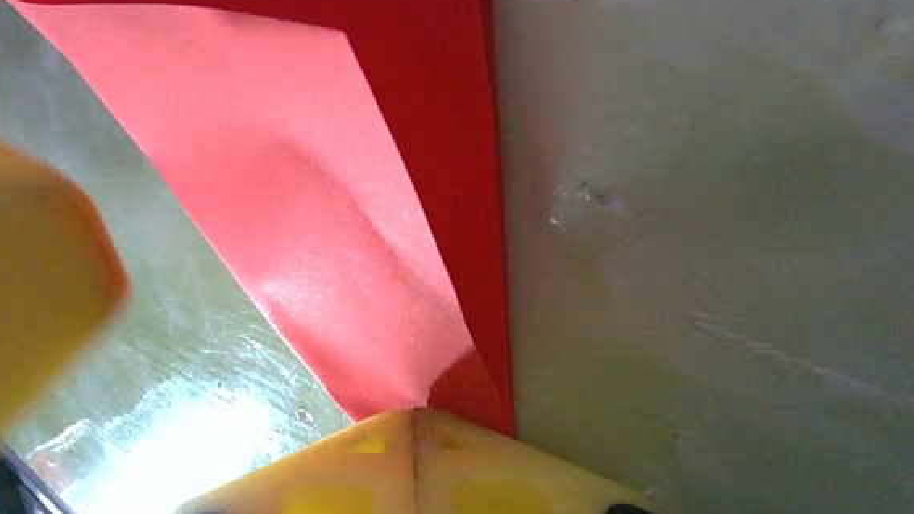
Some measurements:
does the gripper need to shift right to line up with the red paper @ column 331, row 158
No.

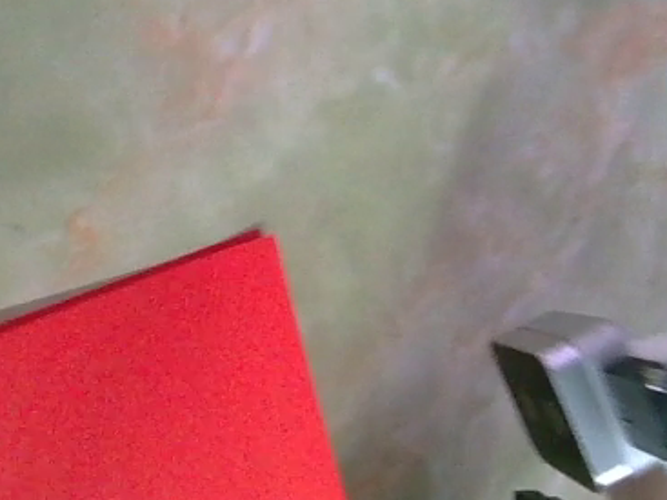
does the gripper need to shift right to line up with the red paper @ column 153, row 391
No.

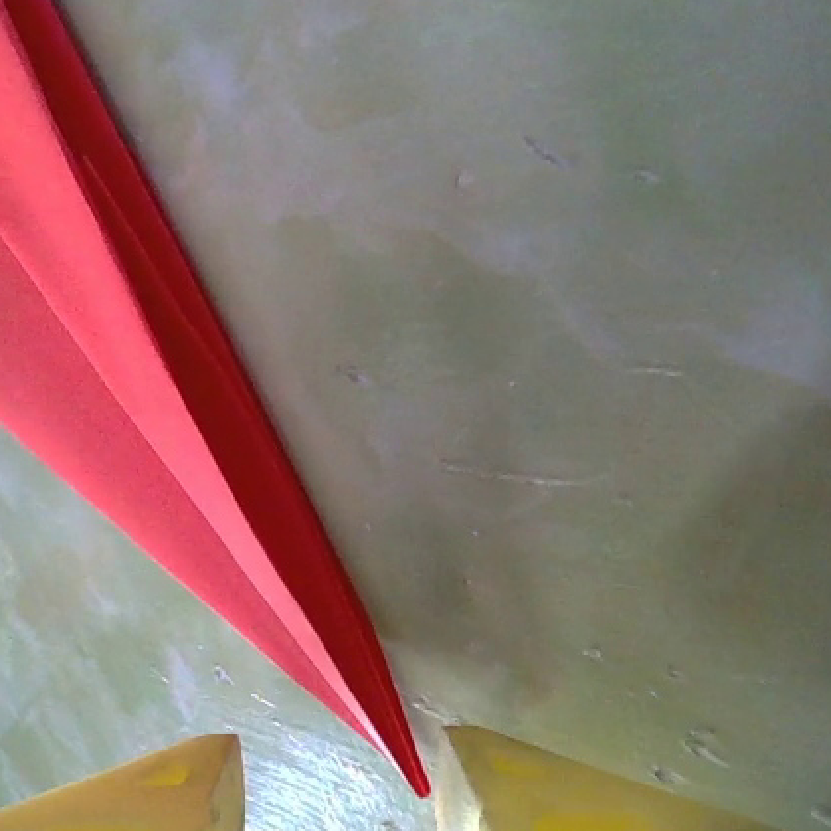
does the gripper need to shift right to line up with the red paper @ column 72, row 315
No.

